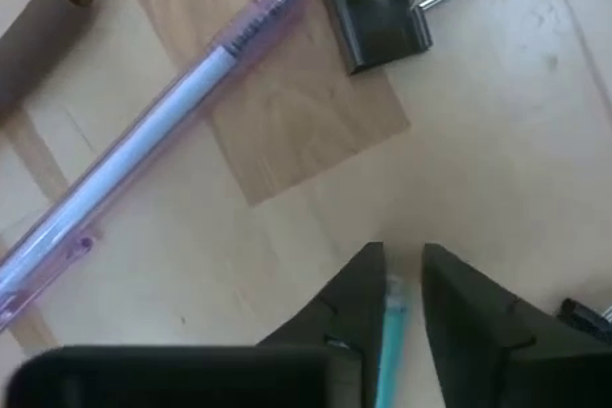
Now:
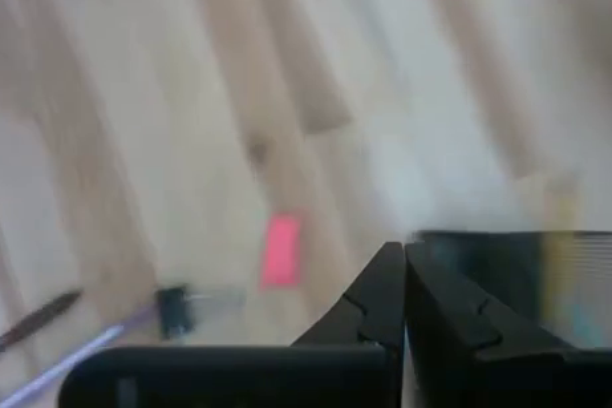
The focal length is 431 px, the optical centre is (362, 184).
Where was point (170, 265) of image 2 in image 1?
out of view
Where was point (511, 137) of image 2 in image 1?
out of view
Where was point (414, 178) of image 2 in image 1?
out of view
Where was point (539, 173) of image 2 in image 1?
out of view
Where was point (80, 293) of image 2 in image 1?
out of view
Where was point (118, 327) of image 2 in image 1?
[225, 54]
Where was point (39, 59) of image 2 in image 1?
out of view
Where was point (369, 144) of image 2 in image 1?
out of view
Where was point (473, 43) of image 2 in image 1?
out of view
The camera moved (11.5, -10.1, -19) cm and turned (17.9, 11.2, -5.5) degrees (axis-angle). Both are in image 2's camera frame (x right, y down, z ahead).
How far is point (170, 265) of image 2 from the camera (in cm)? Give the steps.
In image 1: out of view, so can't triangulate
Depth by eye ≈ 30.1 cm
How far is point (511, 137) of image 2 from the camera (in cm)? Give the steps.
In image 1: out of view, so can't triangulate
Depth by eye ≈ 33.2 cm
